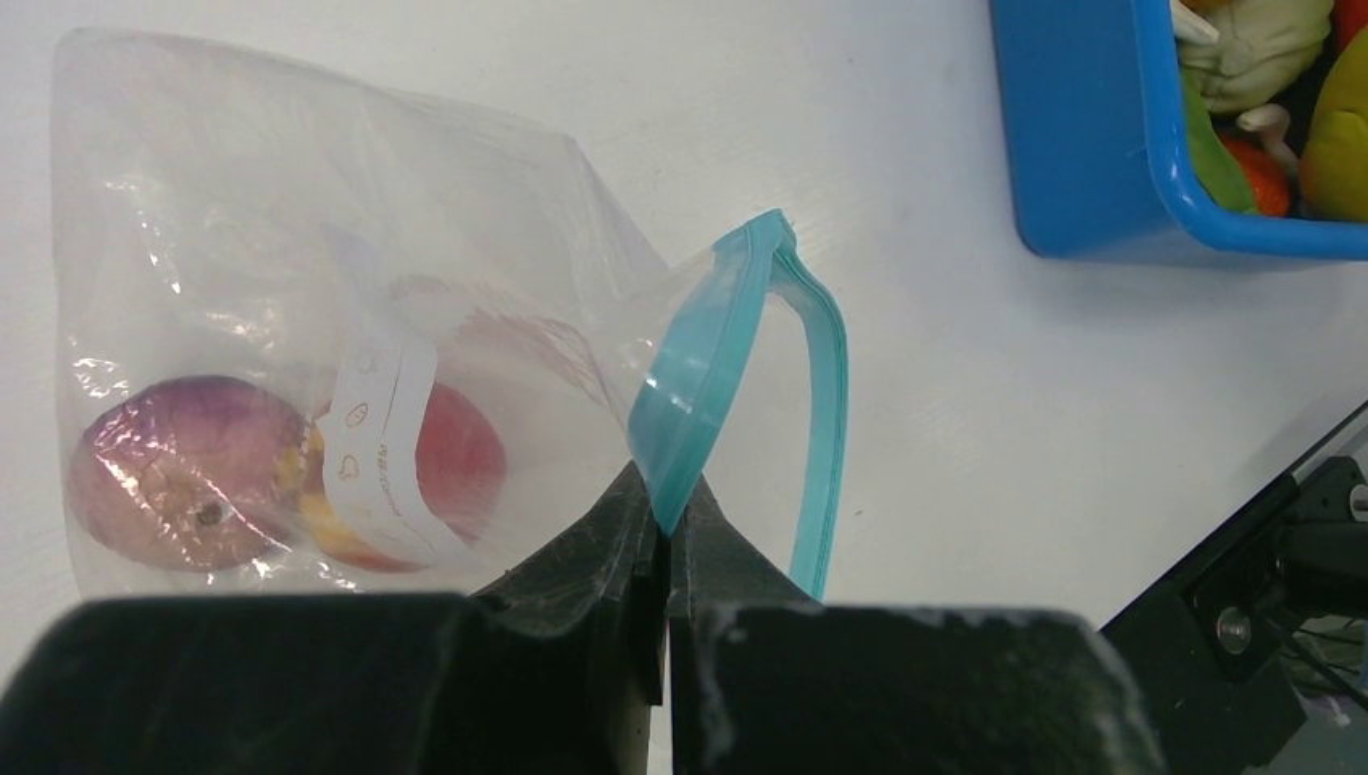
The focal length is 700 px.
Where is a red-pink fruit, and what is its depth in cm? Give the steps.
Position in the image: (178, 499)
Edge pixels: (169, 569), (196, 377)
Size in pixels = √((196 - 169)² + (569 - 377)²) = 194 px
True size ≈ 7.9 cm
Distance from the camera = focal length · true size / size in pixels = 700 · 7.9 / 194 = 28.5 cm
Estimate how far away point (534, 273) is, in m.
0.33
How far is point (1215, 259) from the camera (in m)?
0.42
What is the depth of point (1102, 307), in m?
0.46
